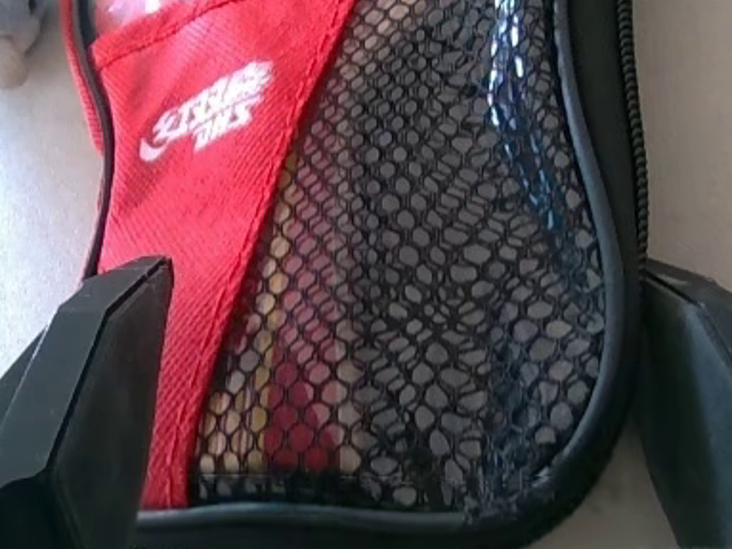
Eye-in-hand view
- what is distance of the surface at (x=524, y=431) to the camera
Use mm. Number only.
= 108
- Can you tell me which is farther away, the surface at (x=511, y=440) or the surface at (x=81, y=421)?
= surface at (x=511, y=440)
- What's the z-distance of the surface at (x=683, y=400) from the camera in mm? Number only.
= 98
- Calculate the distance from the surface at (x=495, y=109) to the surface at (x=524, y=431). Use mm. Number only.
= 54
- Tell me how far into the scene the surface at (x=646, y=349) sits, measured from the camera. Use mm. Number only.
= 108
